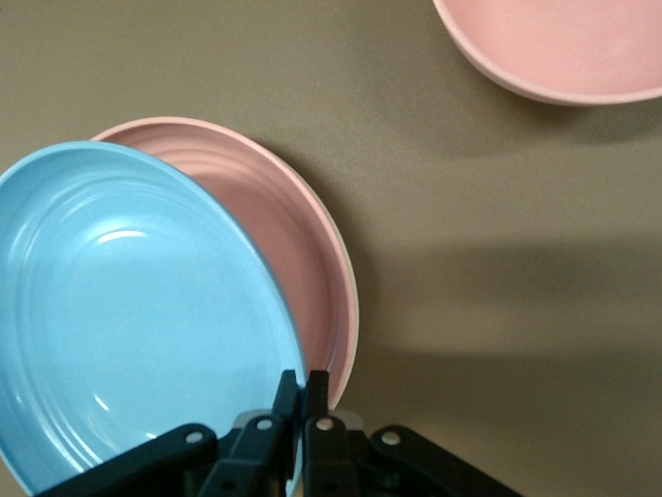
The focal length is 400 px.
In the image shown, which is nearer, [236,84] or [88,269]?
[88,269]

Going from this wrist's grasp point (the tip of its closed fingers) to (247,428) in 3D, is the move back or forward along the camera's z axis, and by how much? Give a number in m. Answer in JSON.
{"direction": "back", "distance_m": 0.047}

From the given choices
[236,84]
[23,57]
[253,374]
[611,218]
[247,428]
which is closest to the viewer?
[247,428]

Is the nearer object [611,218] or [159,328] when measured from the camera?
[159,328]

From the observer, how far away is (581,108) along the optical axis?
189 mm

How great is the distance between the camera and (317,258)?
8.32 inches

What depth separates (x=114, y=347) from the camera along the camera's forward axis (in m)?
0.17

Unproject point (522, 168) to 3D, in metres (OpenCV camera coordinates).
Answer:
(0.094, -0.041, 0.198)

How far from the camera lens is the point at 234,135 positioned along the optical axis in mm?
194

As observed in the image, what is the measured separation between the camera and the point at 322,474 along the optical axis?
9.0 centimetres

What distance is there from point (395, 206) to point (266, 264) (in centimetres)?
9.6

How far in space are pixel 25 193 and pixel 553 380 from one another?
25.4 cm

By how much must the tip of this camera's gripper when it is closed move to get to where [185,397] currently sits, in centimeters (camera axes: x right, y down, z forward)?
(-5.1, 0.2, 0.4)

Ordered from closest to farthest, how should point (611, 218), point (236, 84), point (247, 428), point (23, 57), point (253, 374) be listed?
point (247, 428) < point (253, 374) < point (611, 218) < point (236, 84) < point (23, 57)

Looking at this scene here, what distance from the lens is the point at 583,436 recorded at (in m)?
0.20

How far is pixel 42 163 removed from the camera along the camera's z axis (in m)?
0.15

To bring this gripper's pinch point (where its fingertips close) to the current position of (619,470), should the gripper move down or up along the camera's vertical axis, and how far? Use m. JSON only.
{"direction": "down", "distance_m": 0.051}

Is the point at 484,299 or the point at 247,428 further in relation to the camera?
the point at 484,299

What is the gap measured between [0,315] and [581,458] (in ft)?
0.92

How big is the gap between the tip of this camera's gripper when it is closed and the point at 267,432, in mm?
51

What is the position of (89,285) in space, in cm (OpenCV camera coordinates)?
(-10.2, 1.5, 16.5)

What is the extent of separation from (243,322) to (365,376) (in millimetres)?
96

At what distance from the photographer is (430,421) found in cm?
22.0

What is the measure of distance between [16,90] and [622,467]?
16.69 inches

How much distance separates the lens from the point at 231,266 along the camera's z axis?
157mm

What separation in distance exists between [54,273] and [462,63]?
212 mm

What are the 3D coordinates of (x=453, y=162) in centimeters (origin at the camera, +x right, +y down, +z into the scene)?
(6.2, -4.5, 20.6)
